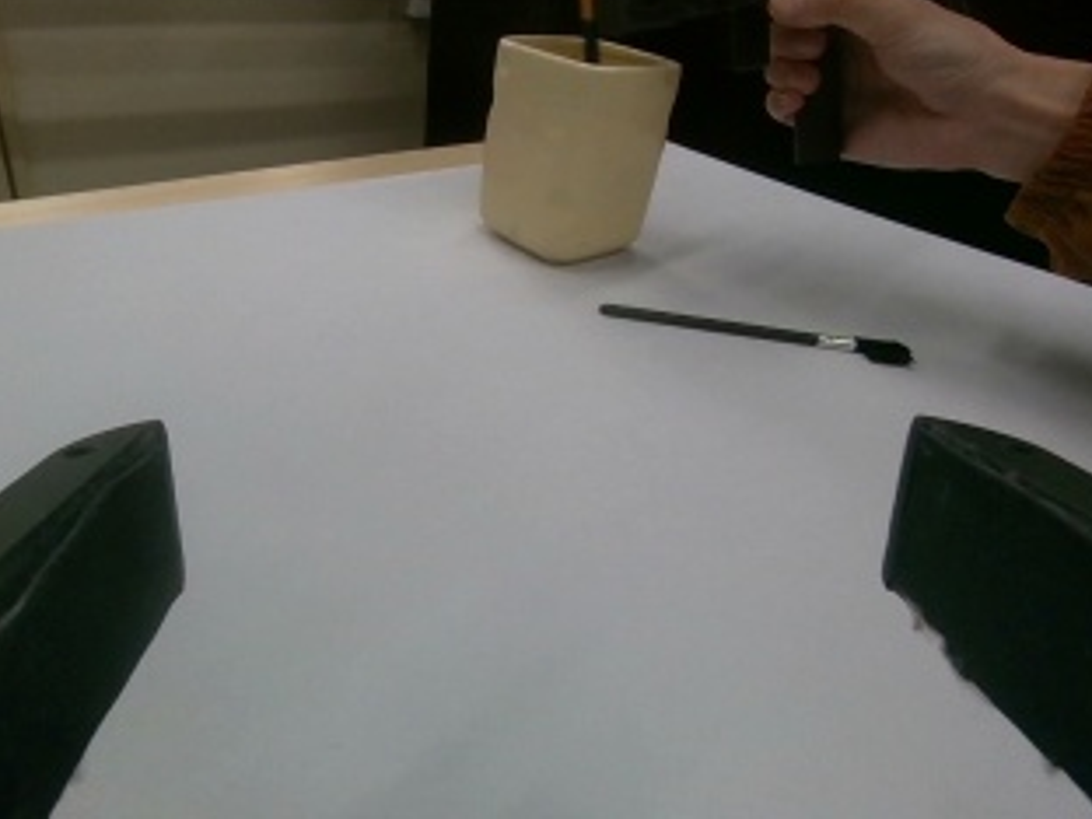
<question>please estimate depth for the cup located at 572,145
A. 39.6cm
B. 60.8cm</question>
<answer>A. 39.6cm</answer>
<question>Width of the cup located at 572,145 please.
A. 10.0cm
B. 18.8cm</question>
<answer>A. 10.0cm</answer>
